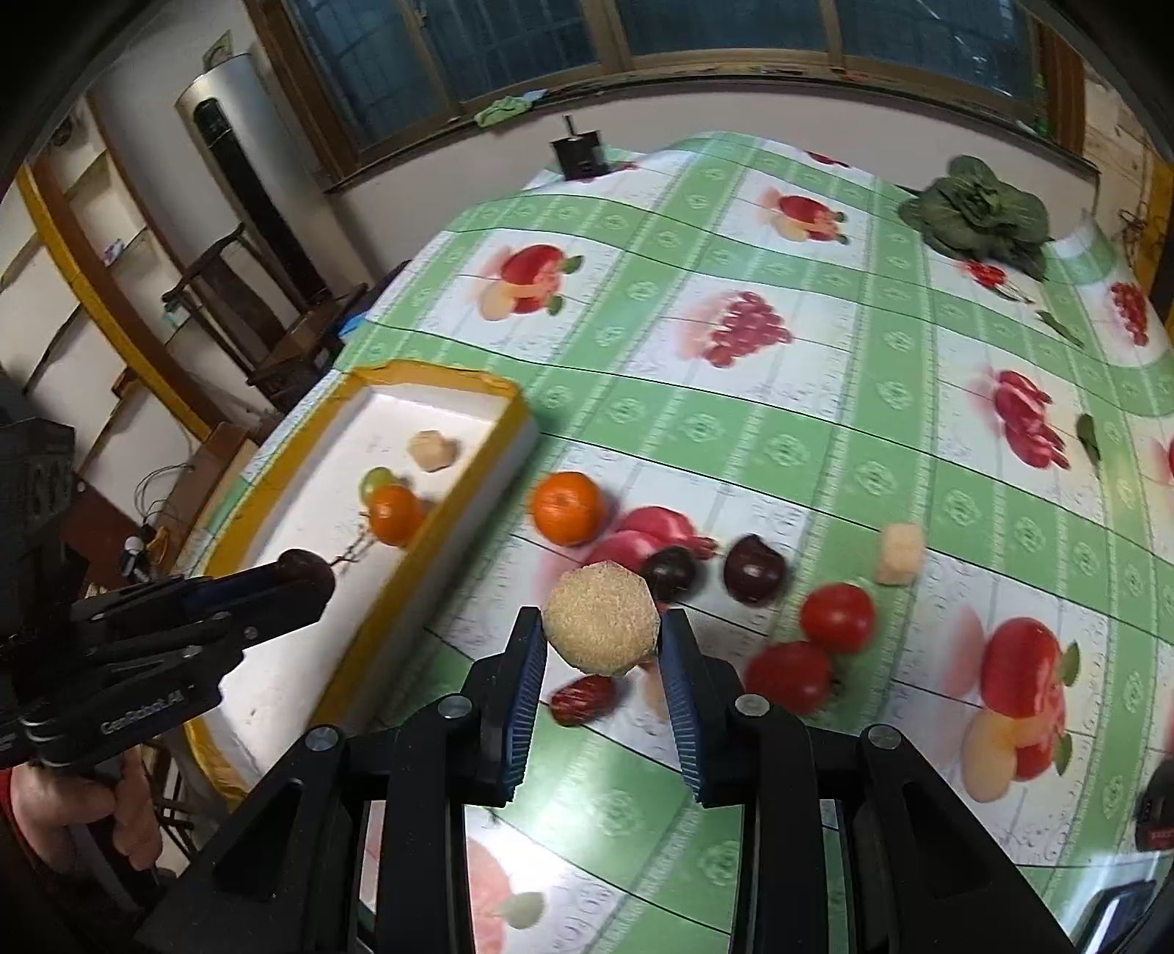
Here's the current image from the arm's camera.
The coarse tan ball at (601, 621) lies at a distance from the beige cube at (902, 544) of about 13.7 cm.
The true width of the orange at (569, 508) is 3.6 cm.
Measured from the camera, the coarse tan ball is 11.4 cm away.
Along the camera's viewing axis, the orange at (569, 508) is 20.8 cm out.
